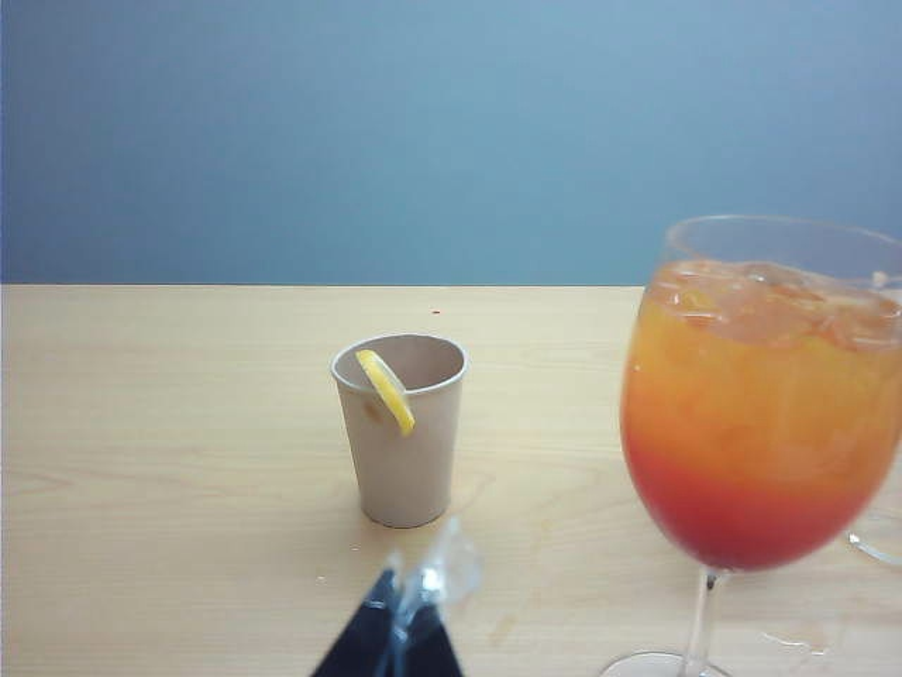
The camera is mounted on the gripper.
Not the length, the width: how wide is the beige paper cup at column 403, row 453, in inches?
I'd estimate 2.4 inches.
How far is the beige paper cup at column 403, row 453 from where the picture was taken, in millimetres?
Around 338 millimetres.
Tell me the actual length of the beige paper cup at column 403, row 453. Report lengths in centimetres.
I make the beige paper cup at column 403, row 453 about 11.0 centimetres.
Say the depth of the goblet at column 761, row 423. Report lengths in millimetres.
160 millimetres from the camera.
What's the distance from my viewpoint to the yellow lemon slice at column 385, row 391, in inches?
I'd say 11.9 inches.
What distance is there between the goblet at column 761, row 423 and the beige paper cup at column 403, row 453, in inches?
8.3 inches or so.
